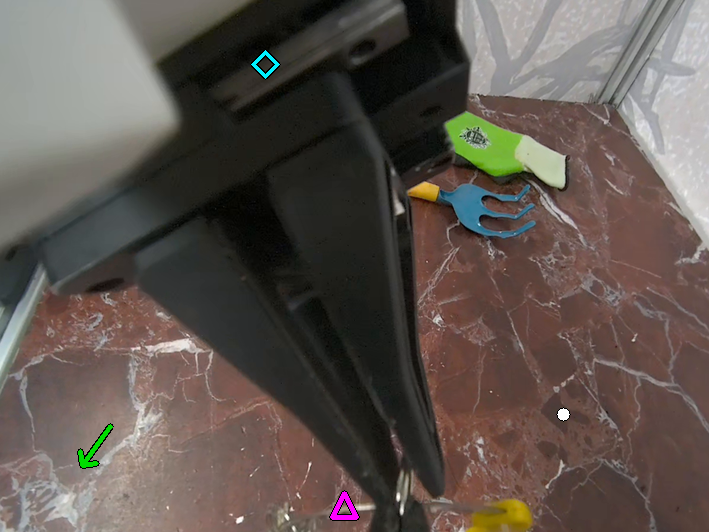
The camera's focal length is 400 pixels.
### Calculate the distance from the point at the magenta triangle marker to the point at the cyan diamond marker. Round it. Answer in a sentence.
As the crow flies, the point at the magenta triangle marker to the point at the cyan diamond marker is 28 centimetres.

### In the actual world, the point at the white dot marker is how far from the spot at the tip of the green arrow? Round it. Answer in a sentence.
In the real scene, the point at the white dot marker and the spot at the tip of the green arrow are separated by 37 centimetres, point to point.

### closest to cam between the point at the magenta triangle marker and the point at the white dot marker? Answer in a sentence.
Depth-wise, of the point at the magenta triangle marker and the point at the white dot marker, the nearer is the point at the magenta triangle marker.

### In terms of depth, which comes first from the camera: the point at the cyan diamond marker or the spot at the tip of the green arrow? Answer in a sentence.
Of the point at the cyan diamond marker and the spot at the tip of the green arrow, the shallower in depth is the point at the cyan diamond marker.

